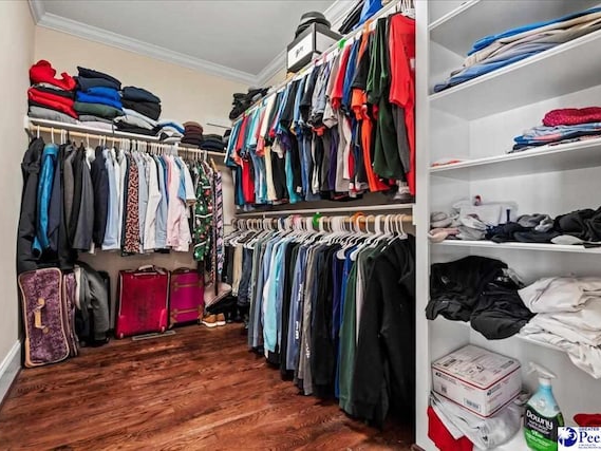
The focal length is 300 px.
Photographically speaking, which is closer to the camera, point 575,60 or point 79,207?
point 575,60

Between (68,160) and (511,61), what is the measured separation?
8.95 feet

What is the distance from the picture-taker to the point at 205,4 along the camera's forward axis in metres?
2.36

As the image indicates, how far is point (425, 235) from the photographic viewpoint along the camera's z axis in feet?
4.16

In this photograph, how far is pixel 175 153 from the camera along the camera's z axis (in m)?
2.86

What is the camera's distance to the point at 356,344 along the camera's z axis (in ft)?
4.59

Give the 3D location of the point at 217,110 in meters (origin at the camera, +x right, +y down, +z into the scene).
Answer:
(-0.96, -1.32, 3.45)

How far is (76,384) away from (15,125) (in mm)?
1689

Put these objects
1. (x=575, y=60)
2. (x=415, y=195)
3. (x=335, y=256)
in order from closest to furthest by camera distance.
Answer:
(x=575, y=60)
(x=415, y=195)
(x=335, y=256)

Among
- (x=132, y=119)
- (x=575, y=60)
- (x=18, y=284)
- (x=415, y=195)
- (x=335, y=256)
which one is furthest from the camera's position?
(x=132, y=119)

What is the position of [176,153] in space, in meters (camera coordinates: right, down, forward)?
(-1.19, -0.69, 2.87)

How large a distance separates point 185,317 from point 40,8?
112 inches

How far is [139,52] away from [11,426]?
3.10 metres

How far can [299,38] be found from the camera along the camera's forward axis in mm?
2120

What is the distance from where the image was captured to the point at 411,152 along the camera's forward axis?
1328 millimetres

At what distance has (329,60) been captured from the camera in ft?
5.72

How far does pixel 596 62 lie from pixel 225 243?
2605mm

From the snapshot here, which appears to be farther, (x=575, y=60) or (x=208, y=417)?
(x=208, y=417)

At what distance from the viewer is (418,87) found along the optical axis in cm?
130

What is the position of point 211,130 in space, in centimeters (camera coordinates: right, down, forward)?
(-101, -108, 341)

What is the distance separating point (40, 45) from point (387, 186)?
3.15 metres

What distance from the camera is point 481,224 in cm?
121
